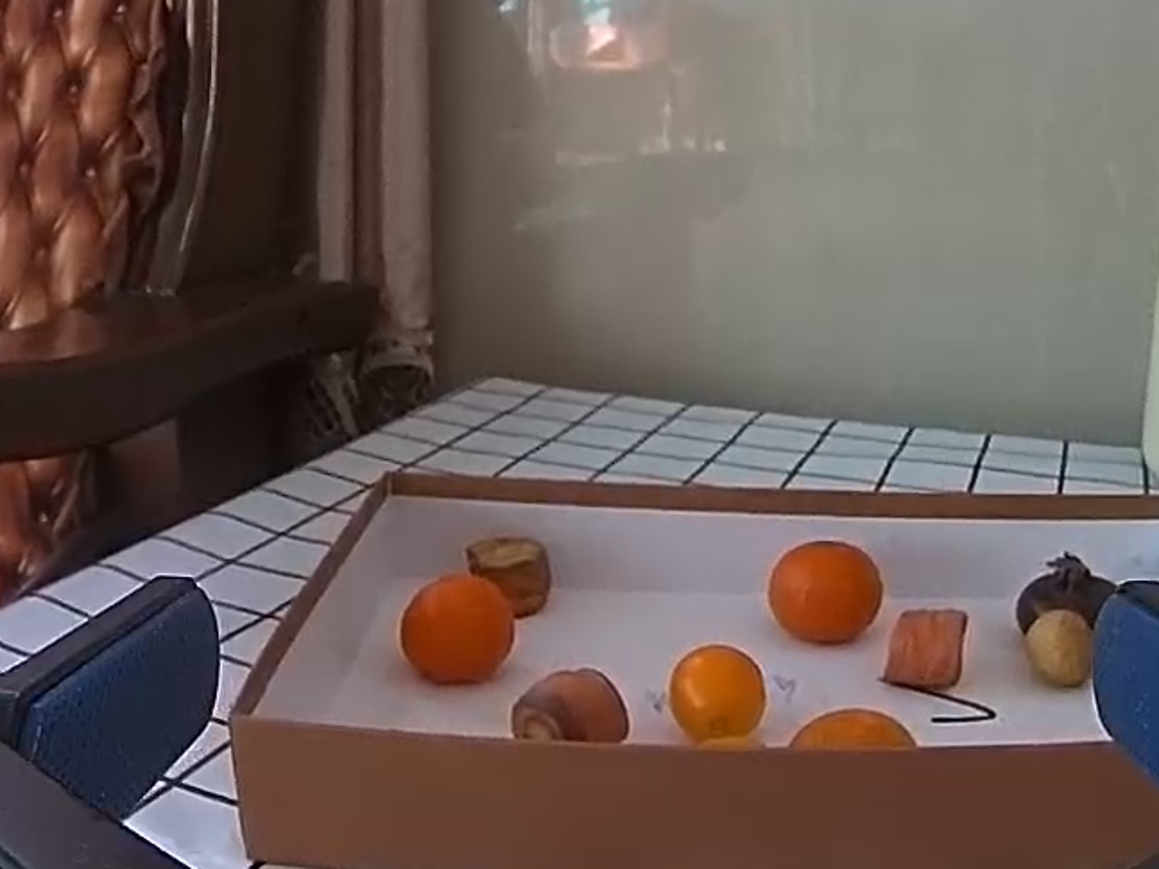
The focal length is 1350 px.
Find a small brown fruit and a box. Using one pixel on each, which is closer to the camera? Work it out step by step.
Small brown fruit: pixel (566, 708), depth ≈ 39.8 cm
Box: pixel (368, 765), depth ≈ 33.6 cm
Depths: 33.6 < 39.8
Answer: box
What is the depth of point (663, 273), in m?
0.916
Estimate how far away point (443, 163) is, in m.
0.962
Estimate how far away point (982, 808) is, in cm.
33.5
